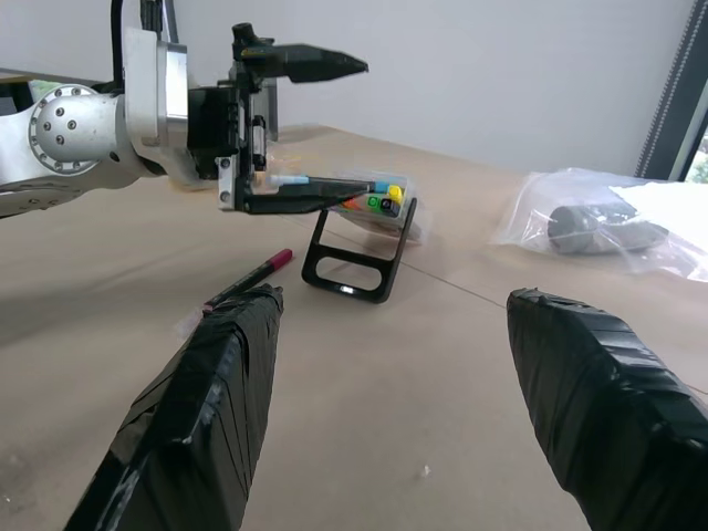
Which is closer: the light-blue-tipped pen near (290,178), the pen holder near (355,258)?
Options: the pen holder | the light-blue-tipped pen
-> the light-blue-tipped pen
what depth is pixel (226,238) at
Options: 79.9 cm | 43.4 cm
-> 43.4 cm
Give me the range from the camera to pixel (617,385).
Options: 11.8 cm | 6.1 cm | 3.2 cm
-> 6.1 cm
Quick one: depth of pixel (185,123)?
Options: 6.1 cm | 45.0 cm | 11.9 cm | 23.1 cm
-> 23.1 cm
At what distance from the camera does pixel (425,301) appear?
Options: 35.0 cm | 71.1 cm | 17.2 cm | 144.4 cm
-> 35.0 cm
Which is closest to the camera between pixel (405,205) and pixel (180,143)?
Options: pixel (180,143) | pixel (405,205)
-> pixel (180,143)
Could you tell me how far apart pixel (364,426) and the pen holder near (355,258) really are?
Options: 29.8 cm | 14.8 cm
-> 14.8 cm
